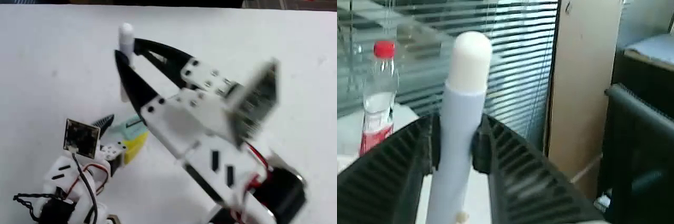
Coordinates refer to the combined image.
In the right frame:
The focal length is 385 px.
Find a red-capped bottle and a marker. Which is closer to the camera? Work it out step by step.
Red-capped bottle: pixel (378, 95), depth ≈ 59.1 cm
Marker: pixel (468, 62), depth ≈ 12.6 cm
Compare the depths: 12.6 < 59.1
Answer: marker
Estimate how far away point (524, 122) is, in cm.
133.2
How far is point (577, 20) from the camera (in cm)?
117.2
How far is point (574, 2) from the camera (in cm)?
114.0
